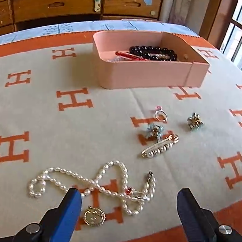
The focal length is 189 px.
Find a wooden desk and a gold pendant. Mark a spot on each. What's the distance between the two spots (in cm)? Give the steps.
Wooden desk: pixel (66, 7), depth ≈ 77.1 cm
Gold pendant: pixel (94, 215), depth ≈ 16.1 cm
Difference across the image ≈ 84.8 cm
Depth difference = 77.1 − 16.1 = 61.0 cm
Straight-line distance = √(difference across the image² + depth difference²) = √(84.8² + 61.0²) = 104.5 cm
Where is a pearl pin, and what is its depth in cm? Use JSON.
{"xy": [160, 146], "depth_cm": 21.7}
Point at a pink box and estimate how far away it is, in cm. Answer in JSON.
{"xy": [146, 76], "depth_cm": 26.5}
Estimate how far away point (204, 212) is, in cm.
8.5
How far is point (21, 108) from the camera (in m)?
0.229
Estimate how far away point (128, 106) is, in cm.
25.2
